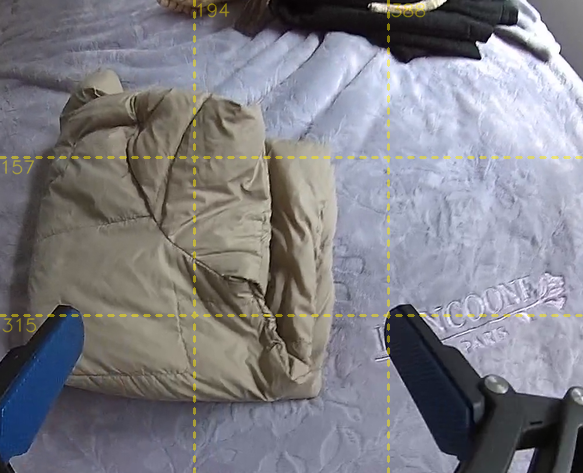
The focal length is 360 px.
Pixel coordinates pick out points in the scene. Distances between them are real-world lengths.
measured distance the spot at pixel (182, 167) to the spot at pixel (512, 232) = 32.6 cm
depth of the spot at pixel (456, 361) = 8.2 cm
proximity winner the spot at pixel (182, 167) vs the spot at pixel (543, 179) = the spot at pixel (182, 167)
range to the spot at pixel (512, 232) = 32.0 cm
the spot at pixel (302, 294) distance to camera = 24.4 cm
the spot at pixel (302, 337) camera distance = 23.0 cm
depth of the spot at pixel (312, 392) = 23.8 cm
